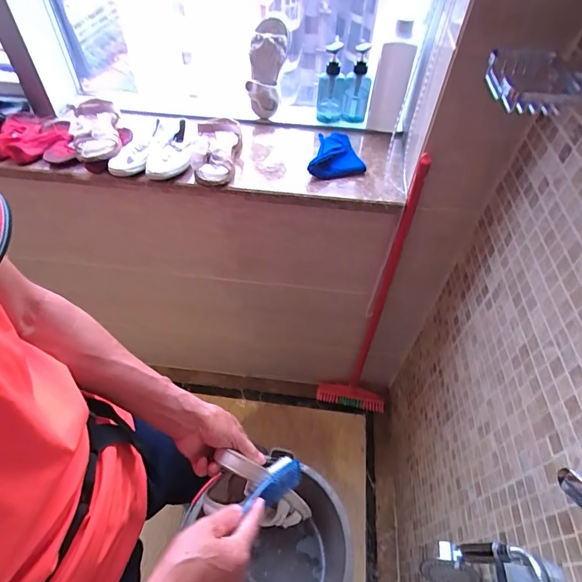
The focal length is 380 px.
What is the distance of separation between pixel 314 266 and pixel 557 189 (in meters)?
0.527

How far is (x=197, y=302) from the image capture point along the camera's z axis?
3.817 feet

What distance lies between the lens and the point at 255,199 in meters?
0.776

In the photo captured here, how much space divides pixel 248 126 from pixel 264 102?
0.094 meters

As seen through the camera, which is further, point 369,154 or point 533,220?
point 369,154

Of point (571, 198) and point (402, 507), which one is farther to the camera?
point (402, 507)

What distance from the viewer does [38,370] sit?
364 mm

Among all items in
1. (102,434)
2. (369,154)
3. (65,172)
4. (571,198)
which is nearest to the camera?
(102,434)

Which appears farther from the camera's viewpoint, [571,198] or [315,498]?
[315,498]

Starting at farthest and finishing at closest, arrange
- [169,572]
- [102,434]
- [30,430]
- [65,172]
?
[65,172]
[102,434]
[169,572]
[30,430]

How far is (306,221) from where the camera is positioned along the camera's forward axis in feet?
2.684

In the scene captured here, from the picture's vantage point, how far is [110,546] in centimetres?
39.4

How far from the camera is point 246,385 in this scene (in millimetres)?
1441

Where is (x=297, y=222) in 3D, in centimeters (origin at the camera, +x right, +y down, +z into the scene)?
(1.5, -14.9, 82.3)

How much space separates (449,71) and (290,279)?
0.573 metres

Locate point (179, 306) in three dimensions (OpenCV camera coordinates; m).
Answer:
(-0.349, 0.049, 1.189)

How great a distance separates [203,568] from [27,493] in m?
0.185

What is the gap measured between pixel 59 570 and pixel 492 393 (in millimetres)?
631

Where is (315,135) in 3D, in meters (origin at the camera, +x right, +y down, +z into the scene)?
(0.057, -0.364, 0.884)

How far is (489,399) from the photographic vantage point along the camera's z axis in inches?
26.16

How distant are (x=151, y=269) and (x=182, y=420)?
0.660m

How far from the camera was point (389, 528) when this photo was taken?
1.107 meters

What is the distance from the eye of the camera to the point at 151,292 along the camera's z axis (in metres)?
1.147
